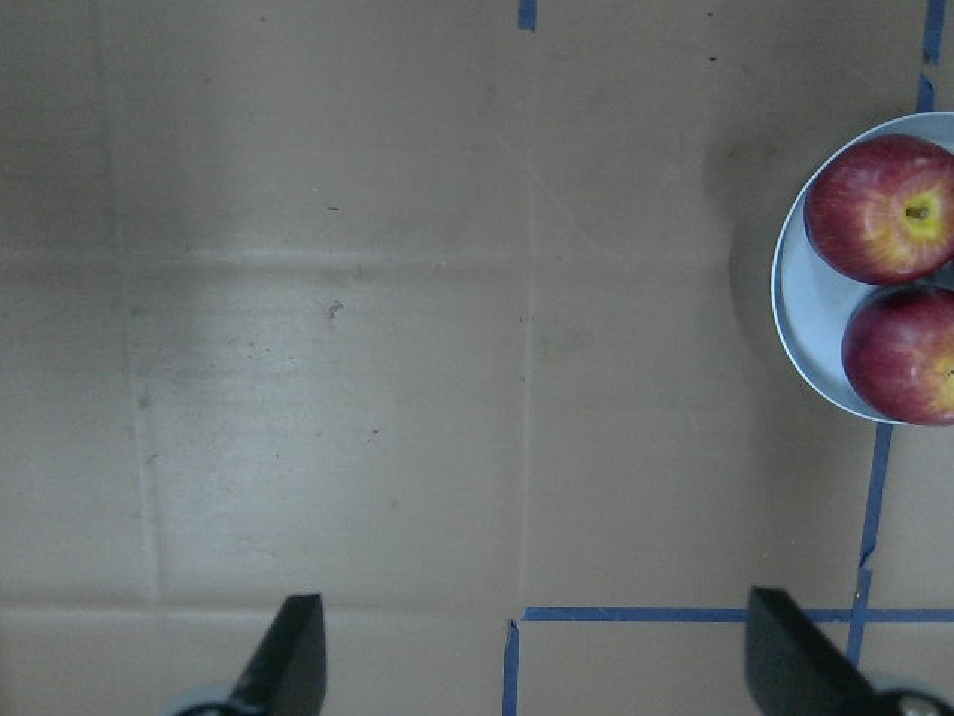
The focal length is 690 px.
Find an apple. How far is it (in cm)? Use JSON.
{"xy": [880, 205], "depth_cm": 34.4}
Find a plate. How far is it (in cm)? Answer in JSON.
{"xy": [816, 299], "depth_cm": 41.3}
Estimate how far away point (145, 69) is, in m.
0.401
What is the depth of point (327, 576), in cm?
46.3
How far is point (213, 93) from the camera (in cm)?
40.3
